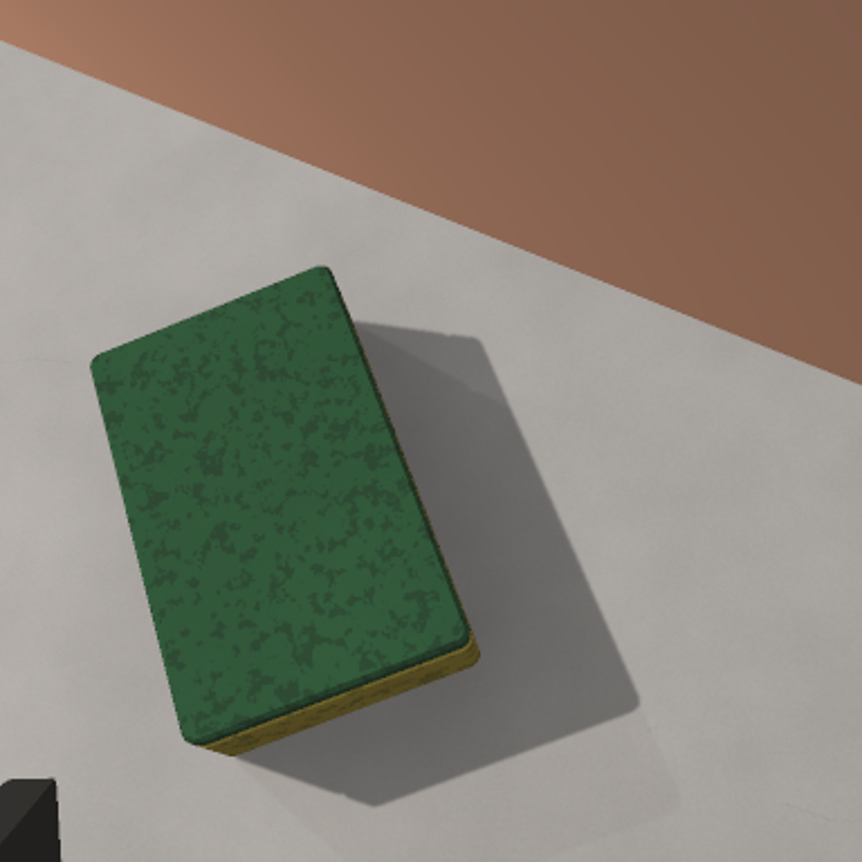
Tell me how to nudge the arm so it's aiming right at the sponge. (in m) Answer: 0.032 metres to the left, 0.014 metres up
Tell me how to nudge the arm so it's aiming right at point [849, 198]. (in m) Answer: 0.118 metres to the right, 0.092 metres up
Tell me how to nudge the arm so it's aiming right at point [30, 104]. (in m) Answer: 0.119 metres to the left, 0.131 metres up
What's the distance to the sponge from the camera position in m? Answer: 0.242 metres
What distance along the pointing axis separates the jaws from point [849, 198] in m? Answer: 0.158 metres
